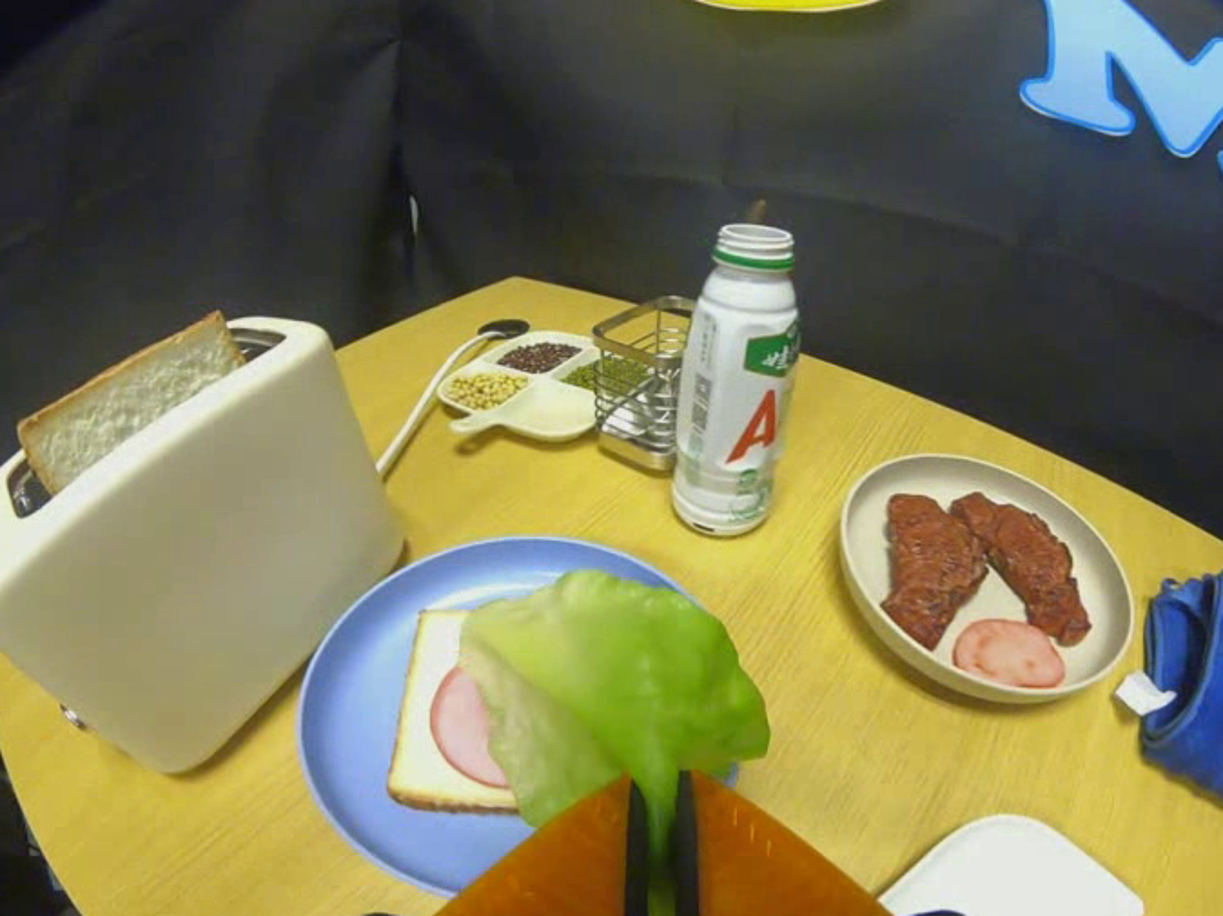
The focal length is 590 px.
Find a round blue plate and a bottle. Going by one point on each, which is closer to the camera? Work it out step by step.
Round blue plate: pixel (436, 851), depth ~ 21.6 cm
Bottle: pixel (733, 389), depth ~ 31.7 cm
Depths: 21.6 < 31.7
Closer to the camera: round blue plate
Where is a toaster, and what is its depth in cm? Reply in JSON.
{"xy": [209, 619], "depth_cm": 22.3}
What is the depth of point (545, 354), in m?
0.568
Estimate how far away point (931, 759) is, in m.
0.265
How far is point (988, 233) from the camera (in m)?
0.441
